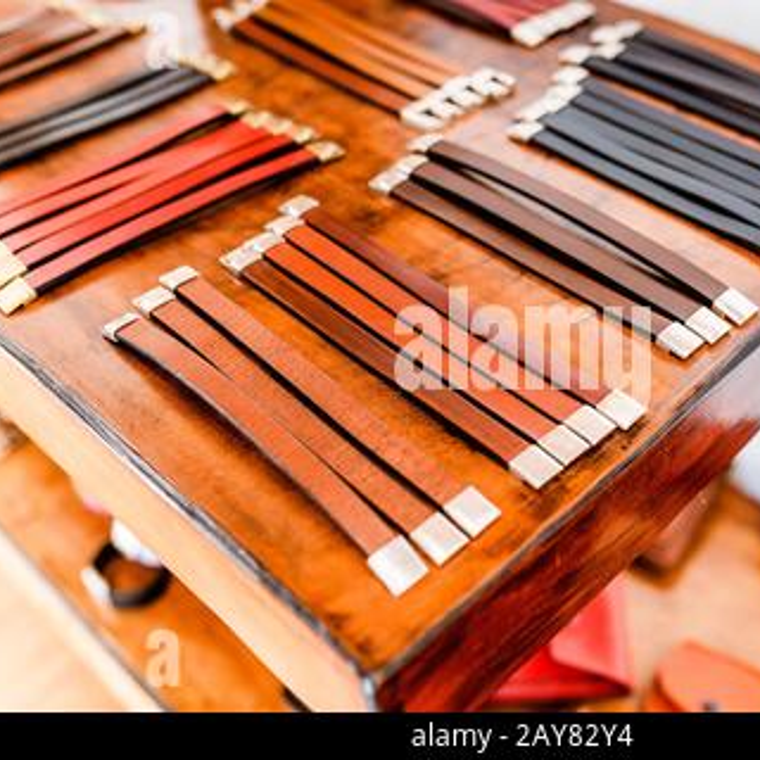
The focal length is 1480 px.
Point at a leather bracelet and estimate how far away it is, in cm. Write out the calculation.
Location: (495, 336)
Edges: (286, 203), (632, 421)
Apparent span = √((632 − 286)² + (421 − 203)²) = 409 px
True span ≈ 17.2 cm
Depth = focal length × true span ÷ apparent span = 1480 × 17.2 ÷ 409 = 62.2 cm
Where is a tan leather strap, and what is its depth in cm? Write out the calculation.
Location: (388, 369)
Edges: (231, 255), (552, 478)
Apparent span = √((552 − 231)² + (478 − 255)²) = 391 px
True span ≈ 16.1 cm
Depth = focal length × true span ÷ apparent span = 1480 × 16.1 ÷ 391 = 60.9 cm
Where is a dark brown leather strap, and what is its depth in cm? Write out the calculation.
Location: (333, 402)
Edges: (167, 274), (488, 526)
Apparent span = √((488 − 167)² + (526 − 274)²) = 408 px
True span ≈ 16.3 cm
Depth = focal length × true span ÷ apparent span = 1480 × 16.3 ÷ 408 = 59.1 cm
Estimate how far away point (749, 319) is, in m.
0.637
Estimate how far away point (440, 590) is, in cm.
53.6
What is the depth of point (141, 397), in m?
0.600
